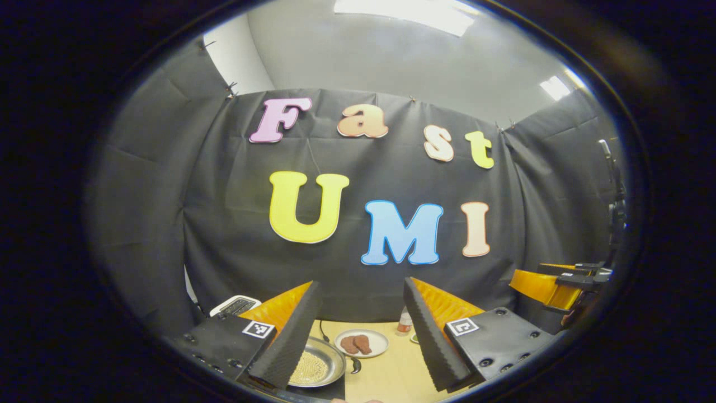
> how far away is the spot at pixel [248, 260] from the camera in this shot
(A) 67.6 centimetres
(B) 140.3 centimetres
A
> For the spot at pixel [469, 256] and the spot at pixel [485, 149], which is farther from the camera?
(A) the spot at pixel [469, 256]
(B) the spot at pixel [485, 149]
B
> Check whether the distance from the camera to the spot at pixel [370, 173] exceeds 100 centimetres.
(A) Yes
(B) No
B
